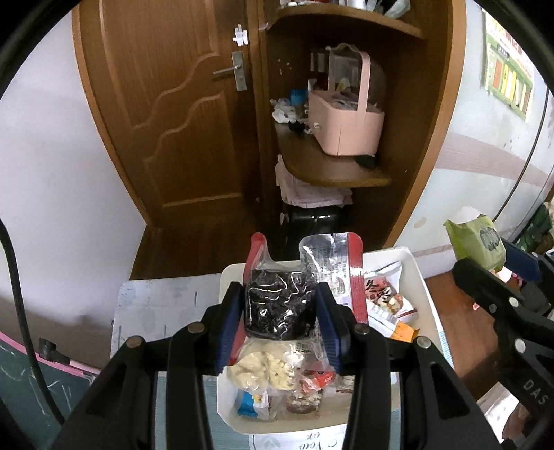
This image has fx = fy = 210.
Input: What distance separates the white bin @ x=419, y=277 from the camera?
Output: Estimated at 278 millimetres.
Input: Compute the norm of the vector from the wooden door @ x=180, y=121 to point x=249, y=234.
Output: About 760 millimetres.
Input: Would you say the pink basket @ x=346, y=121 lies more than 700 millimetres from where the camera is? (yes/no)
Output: No
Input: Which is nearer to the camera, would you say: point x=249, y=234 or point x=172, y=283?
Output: That's point x=172, y=283.
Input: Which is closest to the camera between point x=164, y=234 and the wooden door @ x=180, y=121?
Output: Going with the wooden door @ x=180, y=121.
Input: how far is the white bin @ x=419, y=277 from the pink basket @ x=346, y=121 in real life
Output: My estimate is 409 millimetres.
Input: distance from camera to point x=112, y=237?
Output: I'd estimate 910 millimetres.
